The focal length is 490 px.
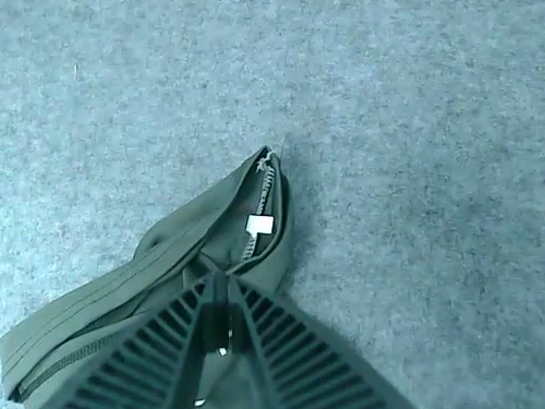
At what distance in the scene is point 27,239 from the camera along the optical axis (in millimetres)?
369

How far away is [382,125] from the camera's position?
36.4 centimetres

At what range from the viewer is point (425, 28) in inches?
15.11

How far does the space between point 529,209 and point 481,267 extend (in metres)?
0.052

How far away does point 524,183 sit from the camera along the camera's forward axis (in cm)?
33.9

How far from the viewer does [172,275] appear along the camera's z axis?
0.319 metres

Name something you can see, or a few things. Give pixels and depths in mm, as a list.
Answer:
- small white tag (258, 225): 316 mm

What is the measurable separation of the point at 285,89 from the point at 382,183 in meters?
0.105

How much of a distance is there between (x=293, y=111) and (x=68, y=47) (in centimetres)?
20.5

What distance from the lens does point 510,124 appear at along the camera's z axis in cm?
35.3

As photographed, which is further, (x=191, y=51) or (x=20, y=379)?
(x=191, y=51)

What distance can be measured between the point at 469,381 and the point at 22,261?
320 mm

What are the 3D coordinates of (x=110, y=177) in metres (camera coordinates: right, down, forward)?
(-0.125, -0.021, 0.377)

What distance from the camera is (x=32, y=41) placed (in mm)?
422

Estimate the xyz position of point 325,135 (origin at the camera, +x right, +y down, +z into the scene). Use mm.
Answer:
(39, -51, 366)

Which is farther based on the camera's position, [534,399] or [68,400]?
[534,399]

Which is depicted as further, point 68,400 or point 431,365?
point 431,365

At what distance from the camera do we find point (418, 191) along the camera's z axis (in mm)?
346
